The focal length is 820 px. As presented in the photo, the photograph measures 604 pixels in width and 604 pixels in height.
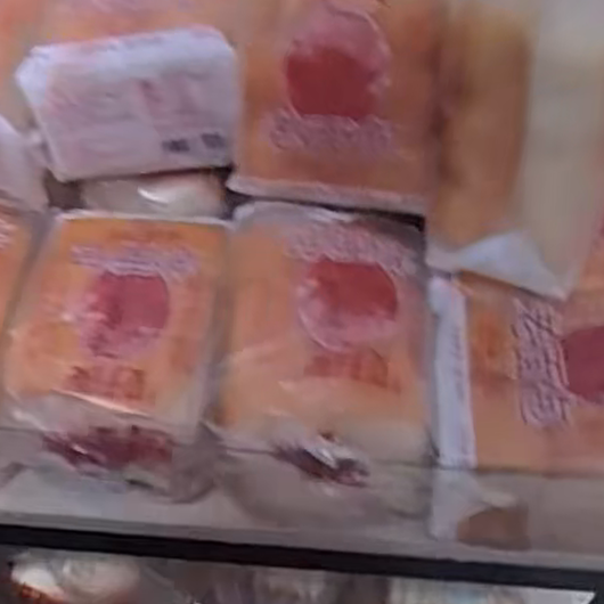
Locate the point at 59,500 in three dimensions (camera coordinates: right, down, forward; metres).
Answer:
(-0.166, 0.136, 0.554)

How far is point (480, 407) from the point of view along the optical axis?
0.50 m

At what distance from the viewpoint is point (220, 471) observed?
51.8 centimetres

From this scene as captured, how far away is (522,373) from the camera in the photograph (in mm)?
515

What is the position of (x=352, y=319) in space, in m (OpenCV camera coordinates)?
(0.031, 0.011, 0.511)

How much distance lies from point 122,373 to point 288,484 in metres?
0.13

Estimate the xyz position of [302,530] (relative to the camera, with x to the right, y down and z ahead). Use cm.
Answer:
(0.0, 15.2, 55.1)

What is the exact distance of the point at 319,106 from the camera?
1.693 feet

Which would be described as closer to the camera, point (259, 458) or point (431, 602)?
point (259, 458)

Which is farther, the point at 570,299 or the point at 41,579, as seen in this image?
the point at 41,579

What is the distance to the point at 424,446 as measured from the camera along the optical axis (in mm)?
496

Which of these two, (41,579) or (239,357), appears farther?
(41,579)

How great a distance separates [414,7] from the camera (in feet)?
1.56

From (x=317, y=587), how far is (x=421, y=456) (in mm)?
287

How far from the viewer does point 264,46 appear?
506mm

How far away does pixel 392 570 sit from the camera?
22.89 inches

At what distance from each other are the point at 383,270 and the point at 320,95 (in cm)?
12.1

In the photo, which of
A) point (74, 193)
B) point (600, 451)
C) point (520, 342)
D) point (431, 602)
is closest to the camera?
point (600, 451)

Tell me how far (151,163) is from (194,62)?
0.10 metres

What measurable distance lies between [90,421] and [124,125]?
0.20 m

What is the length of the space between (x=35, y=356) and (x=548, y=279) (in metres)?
0.33

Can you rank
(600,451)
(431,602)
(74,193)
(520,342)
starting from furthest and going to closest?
(431,602) > (74,193) > (520,342) > (600,451)

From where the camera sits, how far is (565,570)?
1.852 feet
